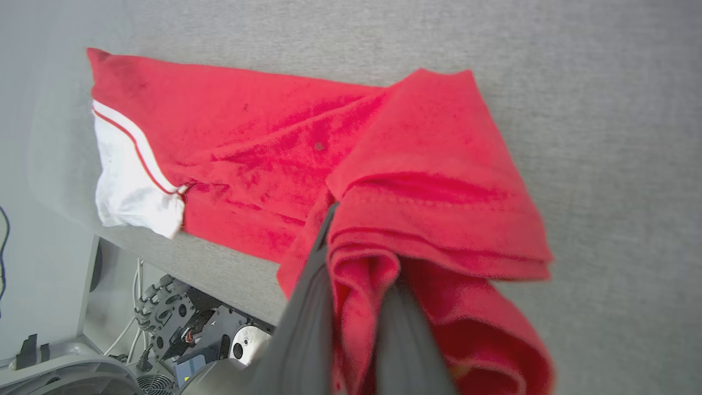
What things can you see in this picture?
A red and white piece of fabric, a grey surface, gripper fingers, and some robotic parts and cables.
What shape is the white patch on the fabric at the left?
Roughly rectangular with a curved edge
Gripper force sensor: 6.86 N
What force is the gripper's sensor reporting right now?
6.86 N
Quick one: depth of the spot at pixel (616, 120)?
In this image, the depth of the spot at pixel (616, 120) is roughly 121 mm.
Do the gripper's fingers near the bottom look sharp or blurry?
Blurry
